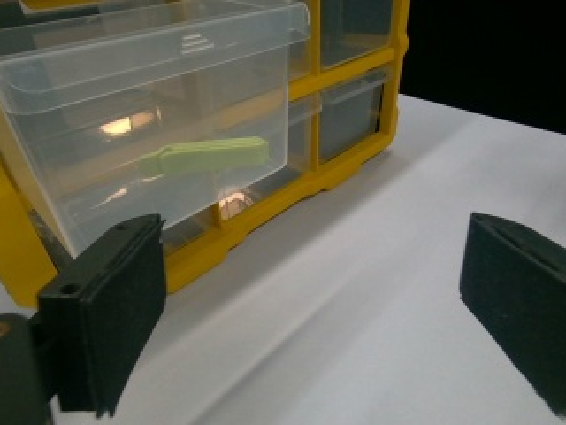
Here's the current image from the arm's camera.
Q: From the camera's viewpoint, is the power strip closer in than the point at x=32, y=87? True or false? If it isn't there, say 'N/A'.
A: N/A
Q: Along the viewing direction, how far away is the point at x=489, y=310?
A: 87 millimetres.
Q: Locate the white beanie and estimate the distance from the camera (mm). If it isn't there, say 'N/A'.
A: N/A
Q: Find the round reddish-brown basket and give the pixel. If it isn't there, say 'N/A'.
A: N/A
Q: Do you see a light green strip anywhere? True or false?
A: True.
